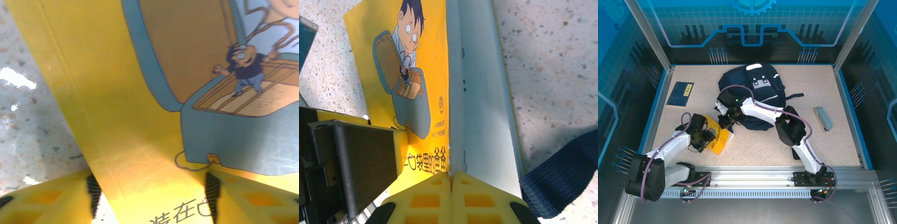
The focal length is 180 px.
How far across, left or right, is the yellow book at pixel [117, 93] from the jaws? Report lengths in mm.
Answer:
left 14 mm
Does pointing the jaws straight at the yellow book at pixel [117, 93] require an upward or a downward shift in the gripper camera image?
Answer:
up
